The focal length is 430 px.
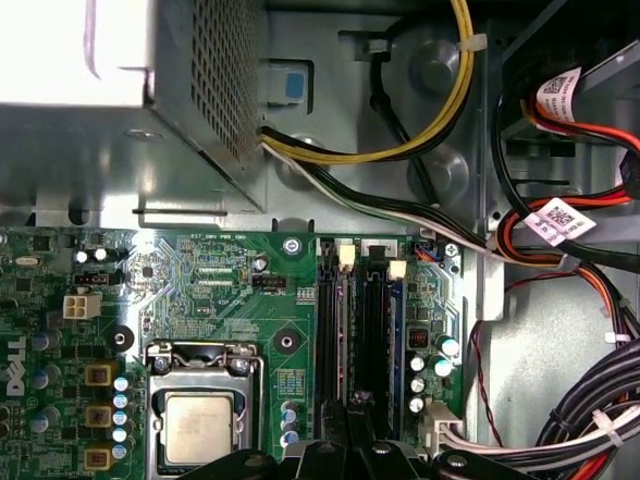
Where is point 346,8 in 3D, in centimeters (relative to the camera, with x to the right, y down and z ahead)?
(1.3, -11.2, 20.9)

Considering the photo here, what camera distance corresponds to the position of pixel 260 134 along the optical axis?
18.2cm

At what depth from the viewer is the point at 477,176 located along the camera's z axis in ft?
0.69

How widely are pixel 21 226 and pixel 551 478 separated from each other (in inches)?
9.41

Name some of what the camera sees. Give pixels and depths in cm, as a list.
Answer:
- processor socket [200,429]: 18.7 cm

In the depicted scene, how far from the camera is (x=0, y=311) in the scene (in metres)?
0.19

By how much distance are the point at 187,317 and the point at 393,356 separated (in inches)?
3.65

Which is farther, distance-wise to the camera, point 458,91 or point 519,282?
point 519,282

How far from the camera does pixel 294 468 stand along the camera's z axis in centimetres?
9.7

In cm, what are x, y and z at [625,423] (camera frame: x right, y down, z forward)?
(10.2, 6.1, 14.1)

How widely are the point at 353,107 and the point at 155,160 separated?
140 mm

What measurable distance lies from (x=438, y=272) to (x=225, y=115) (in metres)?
0.13

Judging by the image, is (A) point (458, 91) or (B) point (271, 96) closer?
(A) point (458, 91)

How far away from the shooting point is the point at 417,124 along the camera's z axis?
0.692 ft

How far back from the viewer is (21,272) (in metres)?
0.19

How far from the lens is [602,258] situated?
135 millimetres

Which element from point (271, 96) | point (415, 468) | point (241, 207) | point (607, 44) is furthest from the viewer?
point (271, 96)

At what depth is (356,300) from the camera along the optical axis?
19.0 centimetres
